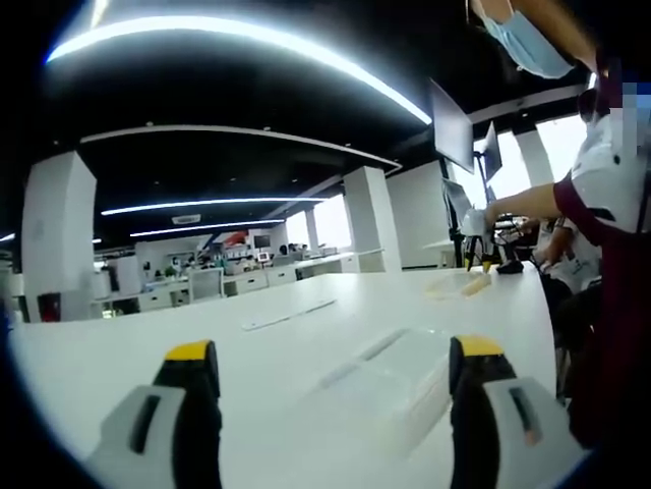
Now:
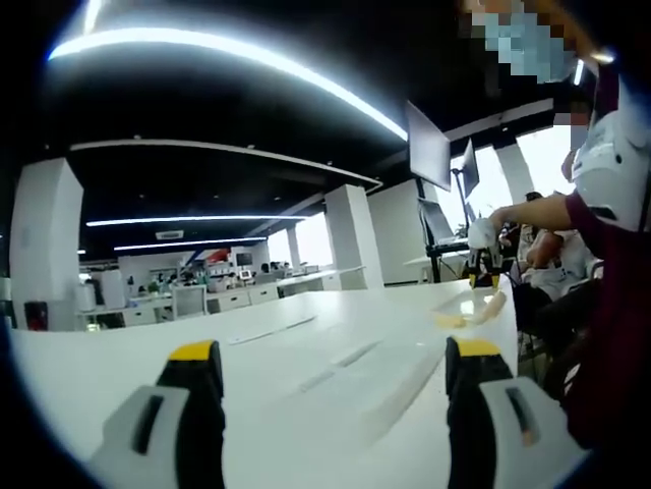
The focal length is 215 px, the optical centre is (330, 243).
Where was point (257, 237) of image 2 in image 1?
[275, 220]
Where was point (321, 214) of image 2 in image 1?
[340, 196]
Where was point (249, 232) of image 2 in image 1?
[267, 215]
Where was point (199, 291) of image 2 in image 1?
[216, 274]
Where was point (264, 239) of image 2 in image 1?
[282, 222]
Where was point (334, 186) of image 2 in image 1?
[352, 168]
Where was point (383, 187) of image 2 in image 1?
[403, 170]
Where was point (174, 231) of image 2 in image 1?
[190, 216]
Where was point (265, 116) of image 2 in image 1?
[281, 98]
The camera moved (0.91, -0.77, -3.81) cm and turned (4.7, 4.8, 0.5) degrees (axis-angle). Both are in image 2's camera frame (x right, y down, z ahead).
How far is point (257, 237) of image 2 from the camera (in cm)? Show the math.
In image 1: (275, 220)
Lens distortion: small
Corrected for the turn = (275, 220) rotated by (-4.7, -4.8, -0.5) degrees = (256, 238)
Disparity in x = 256 - 257 = -1 px, too small to triangulate
Depth by eye: about 675.7 cm
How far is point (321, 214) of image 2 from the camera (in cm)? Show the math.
In image 1: (340, 196)
Lens distortion: small
Corrected for the turn = (340, 196) rotated by (-4.7, -4.8, -0.5) degrees = (322, 214)
Disparity in x = 322 - 321 = 1 px, too small to triangulate
Depth by eye: about 644.5 cm
